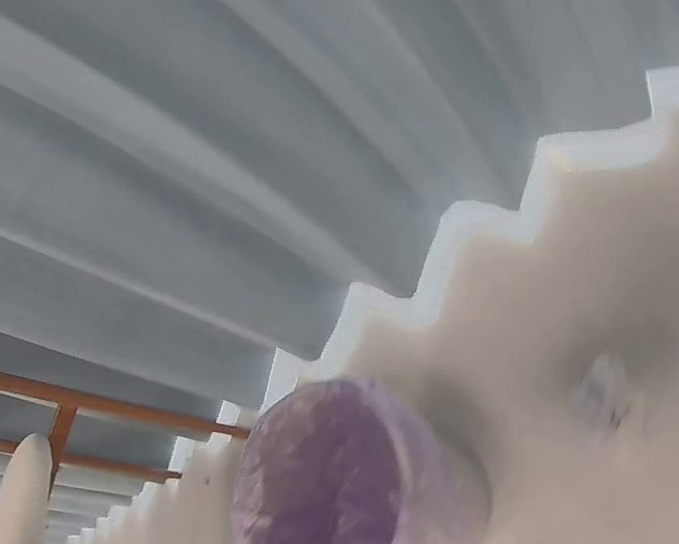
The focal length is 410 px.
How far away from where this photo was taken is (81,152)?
0.458 meters

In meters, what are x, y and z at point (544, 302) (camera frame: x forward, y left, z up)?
(0.545, -0.284, -0.033)

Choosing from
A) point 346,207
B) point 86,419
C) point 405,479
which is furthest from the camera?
point 86,419

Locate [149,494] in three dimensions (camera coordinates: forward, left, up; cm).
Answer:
(96.4, 53.6, -60.3)

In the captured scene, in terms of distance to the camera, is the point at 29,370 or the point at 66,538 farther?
the point at 66,538

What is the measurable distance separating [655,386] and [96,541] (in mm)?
1583

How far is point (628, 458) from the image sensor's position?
1.249 feet

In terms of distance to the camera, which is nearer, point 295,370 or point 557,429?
point 557,429

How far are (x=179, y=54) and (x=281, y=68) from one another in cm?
12.3

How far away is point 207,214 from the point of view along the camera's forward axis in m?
0.575

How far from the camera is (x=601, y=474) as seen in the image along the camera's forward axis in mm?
392

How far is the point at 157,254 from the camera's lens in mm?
532

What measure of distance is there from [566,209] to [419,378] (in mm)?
339

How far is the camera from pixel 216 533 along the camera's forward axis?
2.551 ft

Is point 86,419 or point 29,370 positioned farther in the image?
point 86,419

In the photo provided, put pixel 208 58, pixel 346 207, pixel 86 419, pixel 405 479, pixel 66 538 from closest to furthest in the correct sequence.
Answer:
1. pixel 405 479
2. pixel 208 58
3. pixel 346 207
4. pixel 86 419
5. pixel 66 538

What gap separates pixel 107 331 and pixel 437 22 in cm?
62.6

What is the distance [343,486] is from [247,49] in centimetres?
47.4

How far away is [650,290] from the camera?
45.4cm

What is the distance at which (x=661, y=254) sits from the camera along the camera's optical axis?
18.33 inches

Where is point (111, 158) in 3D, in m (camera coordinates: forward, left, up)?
(0.483, 0.282, 0.154)

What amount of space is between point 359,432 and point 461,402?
9.74 inches

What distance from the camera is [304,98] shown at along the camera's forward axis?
1.642 feet
